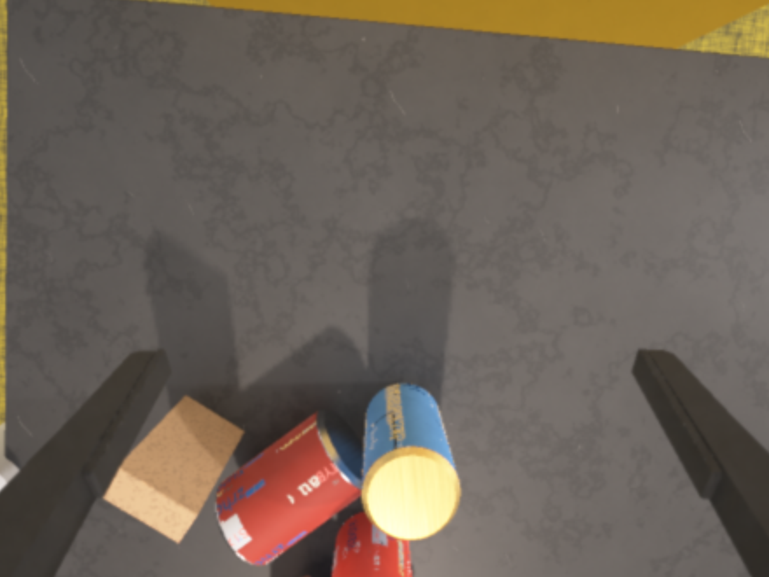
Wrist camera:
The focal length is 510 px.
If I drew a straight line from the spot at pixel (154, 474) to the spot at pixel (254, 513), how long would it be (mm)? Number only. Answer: 85
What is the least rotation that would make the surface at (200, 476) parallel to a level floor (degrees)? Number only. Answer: 90
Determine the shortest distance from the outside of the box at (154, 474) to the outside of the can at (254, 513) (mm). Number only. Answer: 8
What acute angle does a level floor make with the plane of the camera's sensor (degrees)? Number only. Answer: 11
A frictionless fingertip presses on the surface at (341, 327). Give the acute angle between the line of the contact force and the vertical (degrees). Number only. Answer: 0
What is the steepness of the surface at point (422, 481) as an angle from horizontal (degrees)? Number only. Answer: 0
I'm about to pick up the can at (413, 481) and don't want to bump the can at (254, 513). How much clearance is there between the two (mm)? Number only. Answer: 8
